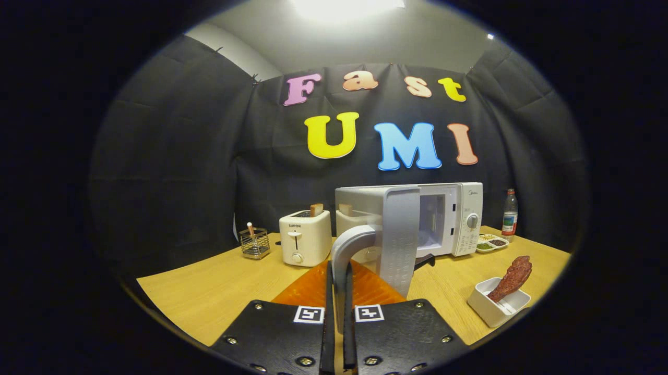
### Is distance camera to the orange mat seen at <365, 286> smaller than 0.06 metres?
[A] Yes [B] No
[B]

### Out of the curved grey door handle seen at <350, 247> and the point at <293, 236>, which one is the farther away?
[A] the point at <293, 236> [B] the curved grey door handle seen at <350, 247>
[A]

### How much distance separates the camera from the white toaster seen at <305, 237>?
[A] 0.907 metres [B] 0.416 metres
[B]

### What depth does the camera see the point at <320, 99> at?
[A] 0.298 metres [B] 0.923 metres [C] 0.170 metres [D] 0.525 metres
[B]

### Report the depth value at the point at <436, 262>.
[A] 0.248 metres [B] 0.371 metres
[B]

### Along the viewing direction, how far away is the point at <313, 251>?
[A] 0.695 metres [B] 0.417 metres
[B]

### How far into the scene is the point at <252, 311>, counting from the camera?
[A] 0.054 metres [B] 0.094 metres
[A]

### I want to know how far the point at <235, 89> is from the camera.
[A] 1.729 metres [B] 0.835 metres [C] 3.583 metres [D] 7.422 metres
[B]

